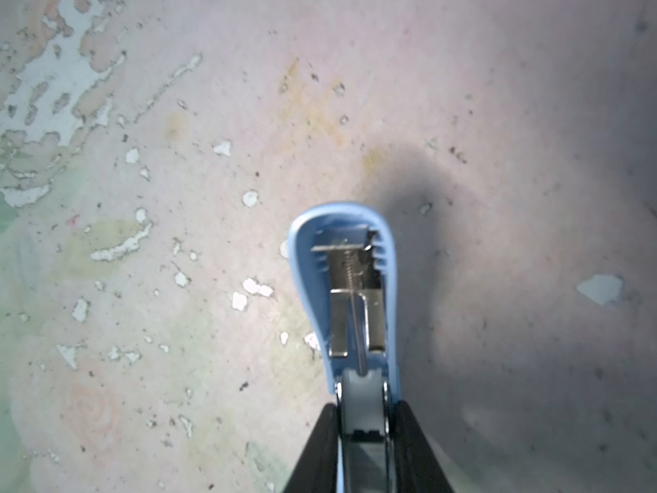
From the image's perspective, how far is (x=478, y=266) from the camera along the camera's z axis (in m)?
0.090

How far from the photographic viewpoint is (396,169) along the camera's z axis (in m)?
0.099

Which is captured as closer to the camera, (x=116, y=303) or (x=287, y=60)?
(x=287, y=60)

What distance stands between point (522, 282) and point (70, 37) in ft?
0.725

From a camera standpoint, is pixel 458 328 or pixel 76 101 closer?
pixel 458 328

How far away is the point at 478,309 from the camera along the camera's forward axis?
90 millimetres

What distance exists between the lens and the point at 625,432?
7.5 centimetres

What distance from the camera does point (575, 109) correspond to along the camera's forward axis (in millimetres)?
80

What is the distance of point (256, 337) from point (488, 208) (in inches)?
4.01

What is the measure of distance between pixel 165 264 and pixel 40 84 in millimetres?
108

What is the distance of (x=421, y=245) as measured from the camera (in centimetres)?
9.6

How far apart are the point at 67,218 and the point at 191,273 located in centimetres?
7.7

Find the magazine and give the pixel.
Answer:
[355,307]

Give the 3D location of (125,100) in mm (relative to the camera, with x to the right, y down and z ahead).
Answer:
(-91, -62, 141)

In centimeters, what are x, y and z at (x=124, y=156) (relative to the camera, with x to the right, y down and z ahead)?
(-9.2, -3.8, 14.2)

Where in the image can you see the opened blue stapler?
[345, 273]

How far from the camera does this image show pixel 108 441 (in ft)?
0.493

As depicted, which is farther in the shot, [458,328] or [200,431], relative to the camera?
[200,431]

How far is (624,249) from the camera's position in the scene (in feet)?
0.248
